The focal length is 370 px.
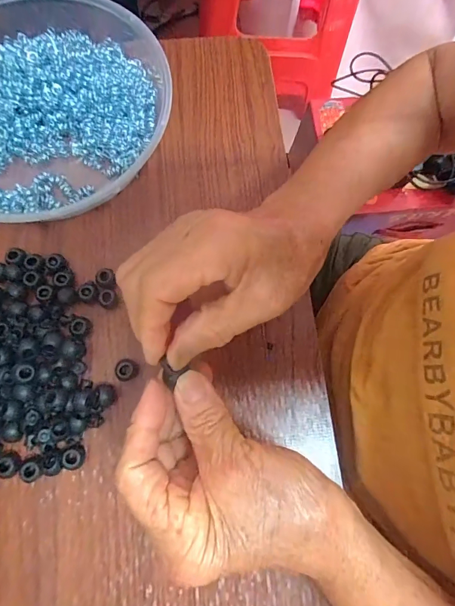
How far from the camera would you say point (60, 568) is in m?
0.252

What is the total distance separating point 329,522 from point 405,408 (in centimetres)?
13.1

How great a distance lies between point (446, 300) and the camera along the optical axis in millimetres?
238

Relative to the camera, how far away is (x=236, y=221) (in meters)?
0.165

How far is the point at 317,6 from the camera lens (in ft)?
3.685

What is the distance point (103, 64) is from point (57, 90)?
2.06 inches

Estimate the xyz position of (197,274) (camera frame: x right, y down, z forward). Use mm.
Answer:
(-14, -14, 166)

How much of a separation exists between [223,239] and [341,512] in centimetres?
13.6

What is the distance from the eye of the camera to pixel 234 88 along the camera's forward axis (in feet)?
1.128

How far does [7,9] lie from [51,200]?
0.193 metres

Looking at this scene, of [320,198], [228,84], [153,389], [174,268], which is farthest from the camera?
[228,84]

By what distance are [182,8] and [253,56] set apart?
37.12 inches

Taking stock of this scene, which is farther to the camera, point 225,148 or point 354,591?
point 225,148

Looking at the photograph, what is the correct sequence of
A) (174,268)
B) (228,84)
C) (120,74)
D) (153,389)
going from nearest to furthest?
(174,268), (153,389), (120,74), (228,84)

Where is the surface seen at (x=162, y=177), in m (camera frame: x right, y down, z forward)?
(-0.058, -0.112, 0.311)

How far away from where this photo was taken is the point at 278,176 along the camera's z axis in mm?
324

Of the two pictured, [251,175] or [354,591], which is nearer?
[354,591]

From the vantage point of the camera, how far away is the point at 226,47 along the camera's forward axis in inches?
13.60

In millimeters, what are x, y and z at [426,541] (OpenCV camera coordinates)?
(123, 147, 262)

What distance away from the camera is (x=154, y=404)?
0.190 meters

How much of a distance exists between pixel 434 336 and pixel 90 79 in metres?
0.321

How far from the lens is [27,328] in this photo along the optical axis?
259 millimetres

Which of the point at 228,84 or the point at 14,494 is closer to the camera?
the point at 14,494
